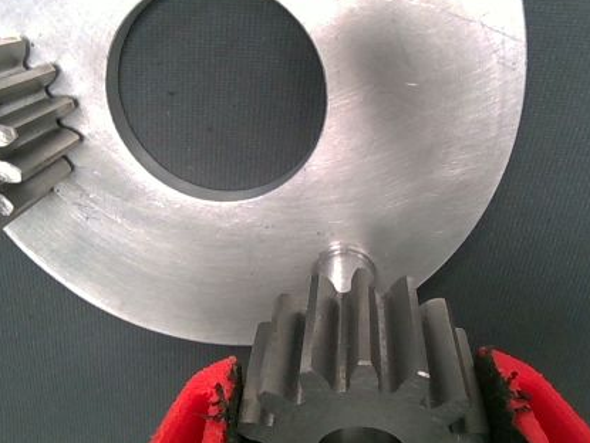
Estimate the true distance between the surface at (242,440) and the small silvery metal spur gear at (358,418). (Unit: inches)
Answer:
Roughly 0.8 in
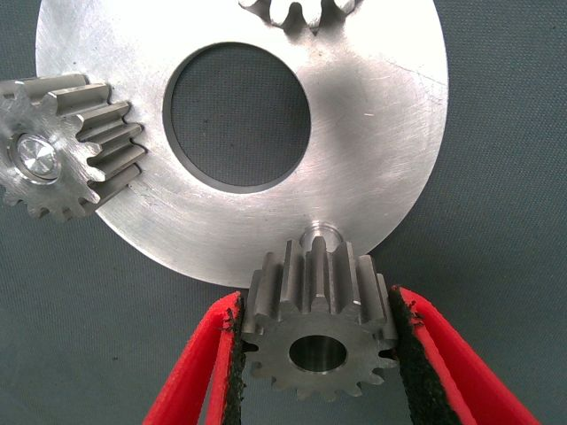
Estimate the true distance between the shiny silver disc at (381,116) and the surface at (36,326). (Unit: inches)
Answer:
Roughly 7.3 in
